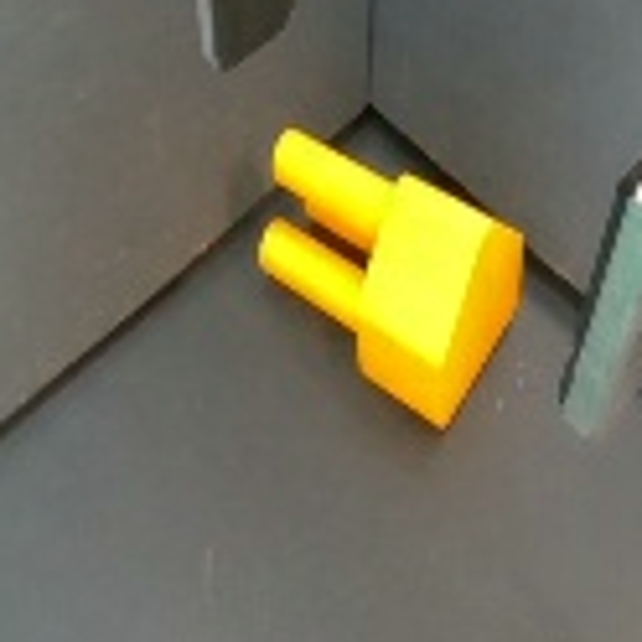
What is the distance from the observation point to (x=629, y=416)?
33.0 centimetres

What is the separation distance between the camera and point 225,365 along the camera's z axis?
1.142 ft

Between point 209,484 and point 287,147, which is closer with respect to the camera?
point 209,484

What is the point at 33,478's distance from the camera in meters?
0.324

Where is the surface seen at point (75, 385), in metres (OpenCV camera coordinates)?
(-0.103, 0.021, 0.345)

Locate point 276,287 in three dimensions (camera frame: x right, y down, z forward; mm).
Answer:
(-19, -11, 368)

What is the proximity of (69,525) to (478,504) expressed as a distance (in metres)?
0.158

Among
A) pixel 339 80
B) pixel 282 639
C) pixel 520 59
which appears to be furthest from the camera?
pixel 339 80

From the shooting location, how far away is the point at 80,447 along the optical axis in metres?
0.330

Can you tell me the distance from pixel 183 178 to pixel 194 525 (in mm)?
118

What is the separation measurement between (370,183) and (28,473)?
0.531ft

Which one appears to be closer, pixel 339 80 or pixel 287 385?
pixel 287 385

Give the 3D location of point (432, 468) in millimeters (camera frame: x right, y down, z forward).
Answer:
(45, 44, 321)

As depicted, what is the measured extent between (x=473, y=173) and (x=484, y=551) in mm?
139

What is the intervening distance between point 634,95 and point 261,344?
6.99 inches

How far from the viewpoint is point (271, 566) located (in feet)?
0.996

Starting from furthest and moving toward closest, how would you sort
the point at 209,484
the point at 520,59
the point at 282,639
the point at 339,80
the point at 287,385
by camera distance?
the point at 339,80, the point at 520,59, the point at 287,385, the point at 209,484, the point at 282,639

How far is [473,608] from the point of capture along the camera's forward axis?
293 millimetres

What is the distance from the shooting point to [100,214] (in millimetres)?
345

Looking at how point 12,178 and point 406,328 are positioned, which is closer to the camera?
point 406,328

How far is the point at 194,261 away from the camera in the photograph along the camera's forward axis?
1.211ft

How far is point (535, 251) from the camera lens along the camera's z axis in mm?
360

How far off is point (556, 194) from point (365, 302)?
102mm
